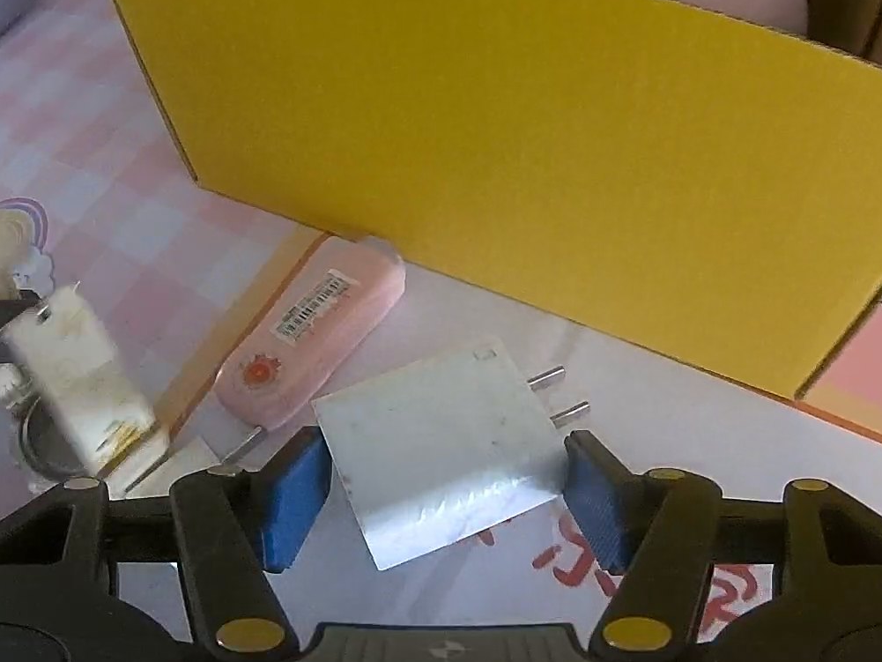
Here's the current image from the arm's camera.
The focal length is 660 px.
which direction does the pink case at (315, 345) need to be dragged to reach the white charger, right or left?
right
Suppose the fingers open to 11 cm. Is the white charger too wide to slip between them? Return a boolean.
False
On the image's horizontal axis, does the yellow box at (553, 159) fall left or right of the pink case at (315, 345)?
right
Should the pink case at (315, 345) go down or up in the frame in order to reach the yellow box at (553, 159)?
up
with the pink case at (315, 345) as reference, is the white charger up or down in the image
down
